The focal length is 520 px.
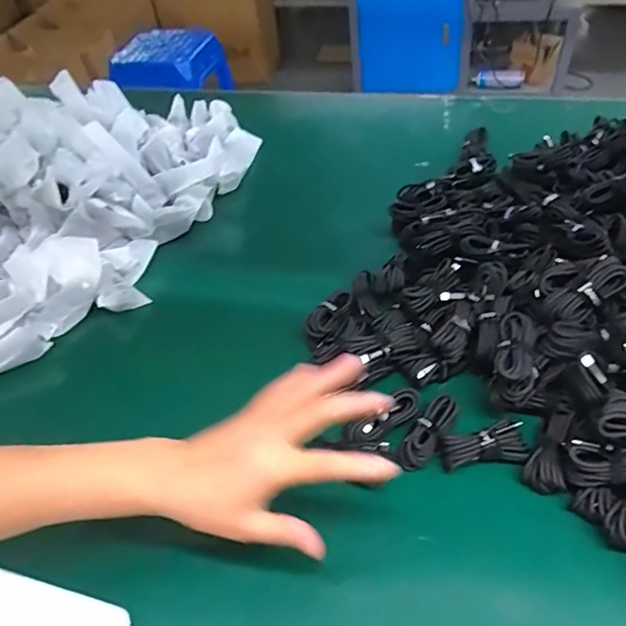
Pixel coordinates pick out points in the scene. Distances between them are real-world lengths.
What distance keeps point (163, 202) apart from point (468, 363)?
0.472m

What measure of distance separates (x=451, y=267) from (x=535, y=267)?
0.299 ft

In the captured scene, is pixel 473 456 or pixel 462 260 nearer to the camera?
pixel 473 456

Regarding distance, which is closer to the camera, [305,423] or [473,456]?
[305,423]

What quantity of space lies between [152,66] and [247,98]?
2.656 feet

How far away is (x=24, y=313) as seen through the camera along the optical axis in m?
0.626

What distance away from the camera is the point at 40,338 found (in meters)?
0.616

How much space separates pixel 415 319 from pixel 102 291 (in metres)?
0.370

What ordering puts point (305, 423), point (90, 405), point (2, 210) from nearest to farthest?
point (305, 423), point (90, 405), point (2, 210)

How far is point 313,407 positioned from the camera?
37.1 centimetres

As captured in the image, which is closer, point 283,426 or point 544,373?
point 283,426

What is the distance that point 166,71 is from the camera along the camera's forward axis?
5.225 feet

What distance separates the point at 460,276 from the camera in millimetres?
572

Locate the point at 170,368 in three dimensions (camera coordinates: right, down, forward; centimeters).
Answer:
(-18.0, 7.2, 66.7)

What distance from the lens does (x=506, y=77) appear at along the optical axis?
213.4 centimetres

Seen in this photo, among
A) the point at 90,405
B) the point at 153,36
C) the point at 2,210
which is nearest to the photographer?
the point at 90,405

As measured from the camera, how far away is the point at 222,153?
30.33 inches

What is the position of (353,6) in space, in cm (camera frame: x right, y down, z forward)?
(15.5, -115.0, 198.2)

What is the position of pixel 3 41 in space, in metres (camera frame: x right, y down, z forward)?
(-1.072, -0.942, 1.912)

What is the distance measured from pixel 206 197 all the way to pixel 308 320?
283 mm

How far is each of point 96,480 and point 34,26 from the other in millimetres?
2105

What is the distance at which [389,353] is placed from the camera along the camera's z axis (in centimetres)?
49.8

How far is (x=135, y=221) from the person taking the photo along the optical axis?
0.700m
